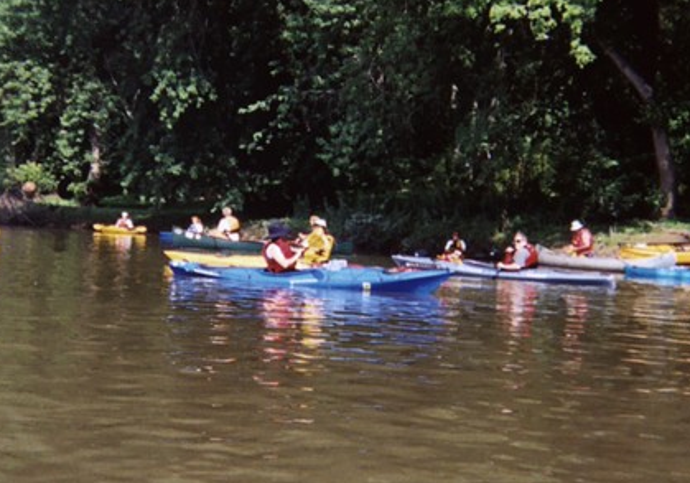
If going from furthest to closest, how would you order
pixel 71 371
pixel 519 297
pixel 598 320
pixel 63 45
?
1. pixel 63 45
2. pixel 519 297
3. pixel 598 320
4. pixel 71 371

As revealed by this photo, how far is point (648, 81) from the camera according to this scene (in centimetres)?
3316

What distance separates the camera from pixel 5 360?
1123 cm

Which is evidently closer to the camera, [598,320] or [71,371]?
[71,371]

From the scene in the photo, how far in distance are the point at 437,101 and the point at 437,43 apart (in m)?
1.88

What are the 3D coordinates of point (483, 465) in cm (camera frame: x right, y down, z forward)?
(93, 151, 779)

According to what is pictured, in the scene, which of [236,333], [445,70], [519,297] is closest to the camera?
[236,333]

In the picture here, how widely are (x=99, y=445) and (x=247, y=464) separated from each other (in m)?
1.11

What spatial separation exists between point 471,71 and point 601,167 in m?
4.89

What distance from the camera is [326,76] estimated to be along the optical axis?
120ft

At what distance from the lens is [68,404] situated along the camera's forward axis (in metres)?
9.19

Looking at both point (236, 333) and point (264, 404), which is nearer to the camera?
point (264, 404)

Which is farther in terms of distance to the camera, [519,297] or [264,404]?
[519,297]

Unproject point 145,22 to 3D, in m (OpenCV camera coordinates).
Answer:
(-6.74, -7.41, 38.59)

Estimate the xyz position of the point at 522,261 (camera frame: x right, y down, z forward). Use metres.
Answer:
(3.80, 0.42, 24.68)

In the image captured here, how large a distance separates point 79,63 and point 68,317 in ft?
91.1

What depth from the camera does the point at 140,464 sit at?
743 centimetres

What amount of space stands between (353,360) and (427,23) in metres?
20.4

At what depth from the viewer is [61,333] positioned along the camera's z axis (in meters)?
13.3

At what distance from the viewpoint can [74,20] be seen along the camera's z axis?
39503 millimetres

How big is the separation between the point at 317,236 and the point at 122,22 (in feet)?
69.6

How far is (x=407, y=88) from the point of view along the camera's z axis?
107ft

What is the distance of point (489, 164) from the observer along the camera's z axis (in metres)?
32.0
